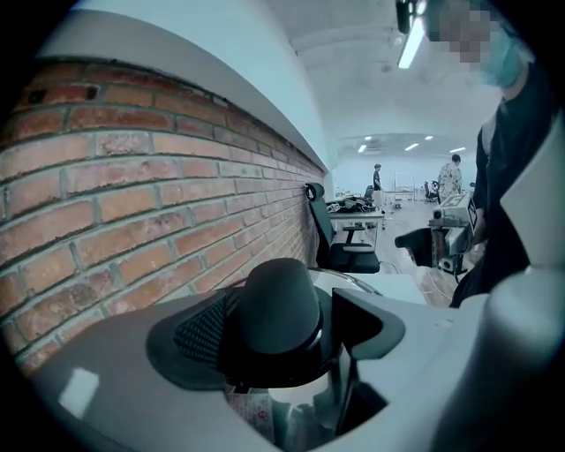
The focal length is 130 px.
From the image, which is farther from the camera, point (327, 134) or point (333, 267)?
point (327, 134)

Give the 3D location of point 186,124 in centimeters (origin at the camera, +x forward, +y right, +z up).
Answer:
(24.3, -23.6, 25.3)

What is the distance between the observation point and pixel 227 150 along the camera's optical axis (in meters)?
0.38

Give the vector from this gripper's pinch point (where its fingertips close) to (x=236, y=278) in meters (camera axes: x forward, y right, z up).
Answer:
(0.297, -0.155, -0.120)

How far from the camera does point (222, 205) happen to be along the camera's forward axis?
0.37 meters

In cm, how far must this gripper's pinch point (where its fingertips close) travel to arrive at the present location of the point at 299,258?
93.8

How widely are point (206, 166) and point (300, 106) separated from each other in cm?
81.4

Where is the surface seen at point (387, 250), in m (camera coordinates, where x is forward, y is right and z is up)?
(1.869, 1.775, -0.412)

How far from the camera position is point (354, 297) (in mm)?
79

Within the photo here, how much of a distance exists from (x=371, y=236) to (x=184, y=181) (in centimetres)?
308.0

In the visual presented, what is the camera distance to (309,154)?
1.15m

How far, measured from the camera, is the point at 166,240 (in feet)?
0.73

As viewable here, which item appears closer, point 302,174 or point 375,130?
point 302,174

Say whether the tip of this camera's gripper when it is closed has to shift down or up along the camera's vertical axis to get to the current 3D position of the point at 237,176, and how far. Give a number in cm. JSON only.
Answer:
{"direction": "up", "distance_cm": 22.3}

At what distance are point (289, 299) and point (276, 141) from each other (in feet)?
2.66

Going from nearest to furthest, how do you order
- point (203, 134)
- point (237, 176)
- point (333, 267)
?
point (203, 134) → point (237, 176) → point (333, 267)

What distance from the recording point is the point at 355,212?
1.52 meters

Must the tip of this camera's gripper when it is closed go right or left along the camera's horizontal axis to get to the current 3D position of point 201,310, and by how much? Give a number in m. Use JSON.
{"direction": "left", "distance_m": 0.060}

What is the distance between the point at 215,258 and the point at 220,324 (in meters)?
0.28

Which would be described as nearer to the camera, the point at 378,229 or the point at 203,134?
the point at 203,134

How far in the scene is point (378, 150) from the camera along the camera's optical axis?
183.16 inches

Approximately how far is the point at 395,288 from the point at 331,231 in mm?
954

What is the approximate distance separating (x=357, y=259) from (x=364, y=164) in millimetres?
6051

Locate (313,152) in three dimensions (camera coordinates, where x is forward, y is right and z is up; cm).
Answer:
(107.2, 28.9, 65.1)

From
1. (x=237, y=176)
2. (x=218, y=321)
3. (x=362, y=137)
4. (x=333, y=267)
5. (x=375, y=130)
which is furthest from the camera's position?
(x=362, y=137)

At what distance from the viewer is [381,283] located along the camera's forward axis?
400 mm

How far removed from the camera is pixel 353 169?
17.947 ft
